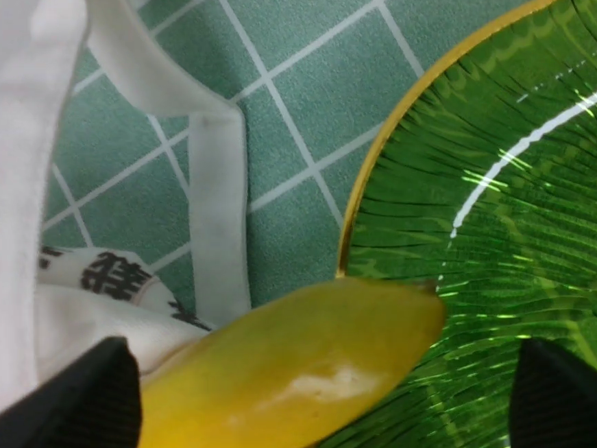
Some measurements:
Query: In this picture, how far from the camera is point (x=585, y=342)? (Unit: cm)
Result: 18.3 centimeters.
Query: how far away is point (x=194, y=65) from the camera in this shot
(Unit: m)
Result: 0.236 meters.
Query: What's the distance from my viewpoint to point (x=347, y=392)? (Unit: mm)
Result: 121 millimeters.
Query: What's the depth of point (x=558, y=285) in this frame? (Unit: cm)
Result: 18.6 centimeters.
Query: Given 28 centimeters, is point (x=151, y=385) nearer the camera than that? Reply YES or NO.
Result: YES.
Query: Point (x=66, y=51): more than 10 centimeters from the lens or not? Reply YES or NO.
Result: YES.
